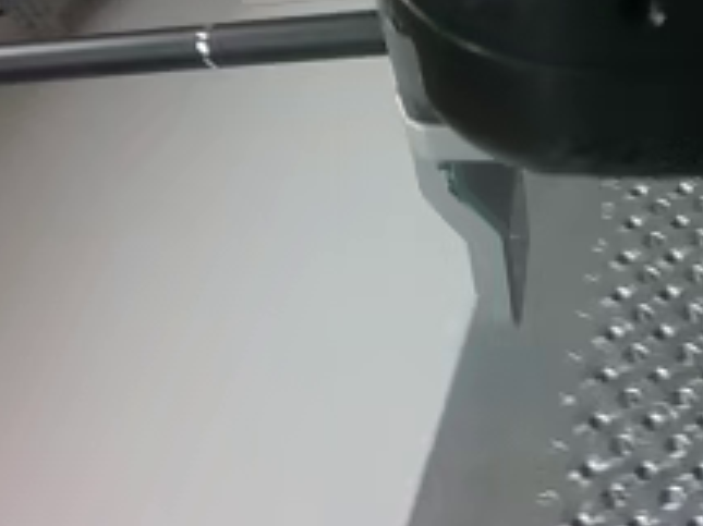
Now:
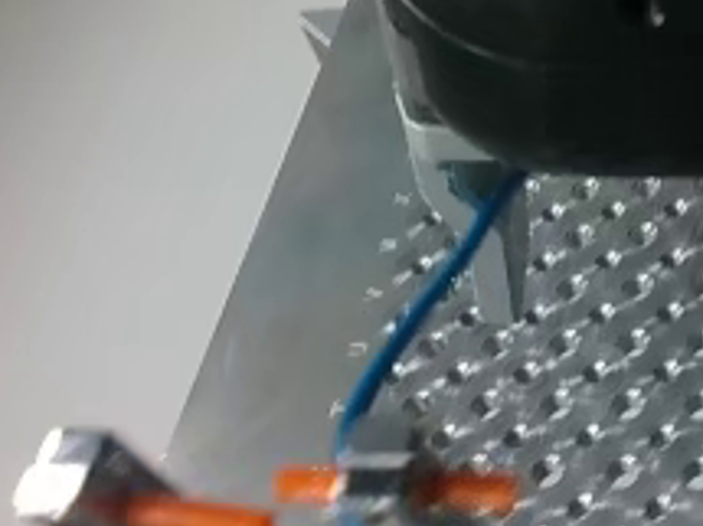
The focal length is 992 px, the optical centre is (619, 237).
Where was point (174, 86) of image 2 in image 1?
[272, 181]
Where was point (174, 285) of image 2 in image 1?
[272, 374]
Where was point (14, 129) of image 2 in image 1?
[121, 220]
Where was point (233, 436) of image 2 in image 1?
out of view
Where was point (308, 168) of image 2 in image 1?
[493, 326]
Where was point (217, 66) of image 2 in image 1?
[311, 162]
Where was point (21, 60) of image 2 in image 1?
[128, 154]
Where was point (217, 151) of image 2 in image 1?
[312, 244]
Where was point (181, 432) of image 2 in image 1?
out of view
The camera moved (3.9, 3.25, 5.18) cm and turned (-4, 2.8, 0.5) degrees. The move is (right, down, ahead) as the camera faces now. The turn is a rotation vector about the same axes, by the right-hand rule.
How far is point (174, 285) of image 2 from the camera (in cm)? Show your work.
Match in image 1: (272, 374)
Lens distortion: small
With the camera's turn undone = (272, 374) rotated by (4, -2.8, -0.5) degrees = (220, 309)
Shift in x = 220 − 174 = 46 px
Pixels from centre = 220 − 619 = -399 px
Depth = (focal length × move right − pixels from centre × move ahead) ÷ shift = (992 × 3.9 − (-399) × 5.18) ÷ 46 = (3868.8 − (-2066.82)) ÷ 46 = 5935.62 ÷ 46 = 129.0 cm
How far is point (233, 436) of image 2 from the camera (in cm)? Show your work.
Match in image 1: out of view, so can't triangulate
Depth by eye ≈ 28.3 cm
